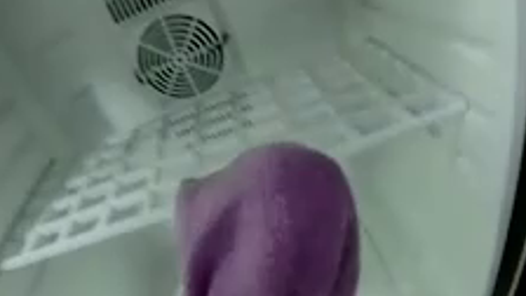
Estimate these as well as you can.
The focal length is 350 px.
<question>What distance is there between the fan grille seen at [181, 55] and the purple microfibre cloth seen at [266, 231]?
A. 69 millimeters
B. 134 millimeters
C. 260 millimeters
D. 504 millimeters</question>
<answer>C</answer>
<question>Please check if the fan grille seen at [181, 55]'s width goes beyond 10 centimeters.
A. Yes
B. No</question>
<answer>B</answer>
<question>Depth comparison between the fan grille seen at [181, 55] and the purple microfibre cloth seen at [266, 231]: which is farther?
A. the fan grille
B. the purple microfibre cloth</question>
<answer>A</answer>
